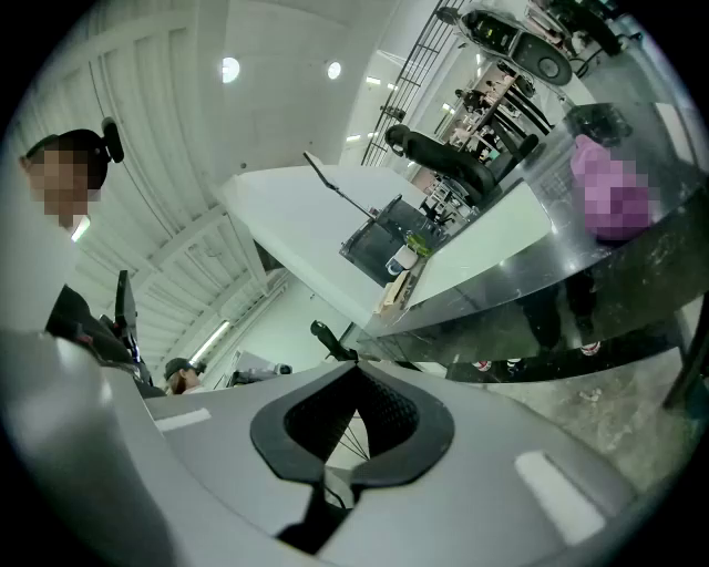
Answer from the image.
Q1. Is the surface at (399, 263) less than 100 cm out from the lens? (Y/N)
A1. Y

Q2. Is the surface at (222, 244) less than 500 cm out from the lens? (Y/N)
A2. Y

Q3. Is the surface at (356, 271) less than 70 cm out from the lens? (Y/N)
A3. N

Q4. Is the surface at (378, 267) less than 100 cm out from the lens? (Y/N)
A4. N

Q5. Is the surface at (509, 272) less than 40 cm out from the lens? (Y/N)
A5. Y

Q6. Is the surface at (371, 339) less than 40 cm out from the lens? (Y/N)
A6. N

